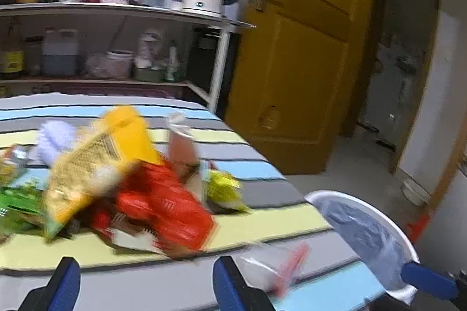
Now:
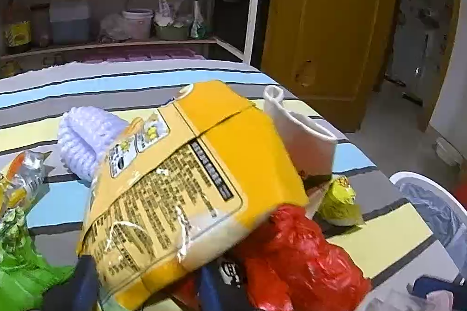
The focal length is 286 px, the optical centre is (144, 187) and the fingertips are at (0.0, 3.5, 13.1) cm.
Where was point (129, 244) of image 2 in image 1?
[65, 187]
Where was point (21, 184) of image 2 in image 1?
[11, 164]
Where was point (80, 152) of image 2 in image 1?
[50, 150]
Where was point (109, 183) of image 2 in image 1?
[61, 159]
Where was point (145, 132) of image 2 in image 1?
[87, 133]
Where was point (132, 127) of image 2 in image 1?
[82, 132]
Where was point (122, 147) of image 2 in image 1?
[73, 141]
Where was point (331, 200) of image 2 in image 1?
[214, 186]
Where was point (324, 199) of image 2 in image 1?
[208, 185]
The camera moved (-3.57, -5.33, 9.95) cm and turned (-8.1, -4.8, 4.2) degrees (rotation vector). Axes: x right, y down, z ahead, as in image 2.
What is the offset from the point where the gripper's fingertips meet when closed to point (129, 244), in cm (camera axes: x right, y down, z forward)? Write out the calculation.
Same point in image 1: (65, 187)
Lens distortion: small
Without the rotation = (65, 187) rotated by (8.1, 4.8, -4.2) degrees = (88, 152)
Disparity in y = 152 - 244 = -92 px
Pixels from centre = 152 - 187 = -35 px
Depth = (focal length * move down - pixels from centre * move ahead) / disparity = (286 * (-5.33) - (-35) * 9.95) / (-92) = (-1524.38 - (-348.25)) / (-92) = -1176.13 / (-92) = 12.8 cm
Right of the camera = (x - centre x) * depth / focal length = (129 - 144) * 12.8 / 286 = -0.7 cm
Down from the camera = (y - centre y) * depth / focal length = (244 - 187) * 12.8 / 286 = 2.6 cm
Offset = (right, down, depth) - fingertips = (-0.7, 2.6, 12.8) - (0.0, 3.5, 13.1) = (-0.7, -0.9, -0.3) cm
Between the fingers? yes
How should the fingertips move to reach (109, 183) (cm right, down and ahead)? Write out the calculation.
Same point in image 1: (61, 159)
Lens distortion: small
Without the rotation = (61, 159) rotated by (8.1, 4.8, -4.2) degrees = (82, 124)
Disparity in y = 124 - 183 = -59 px
Pixels from centre = 124 - 187 = -63 px
Depth = (focal length * move down - pixels from centre * move ahead) / disparity = (286 * (-5.33) - (-63) * 9.95) / (-59) = (-1524.38 - (-626.85)) / (-59) = -897.53 / (-59) = 15.2 cm
Right of the camera = (x - centre x) * depth / focal length = (109 - 144) * 15.2 / 286 = -1.9 cm
Down from the camera = (y - centre y) * depth / focal length = (183 - 187) * 15.2 / 286 = -0.2 cm
Offset = (right, down, depth) - fingertips = (-1.9, -0.2, 15.2) - (0.0, 3.5, 13.1) = (-1.9, -3.7, 2.1) cm
Between the fingers? no
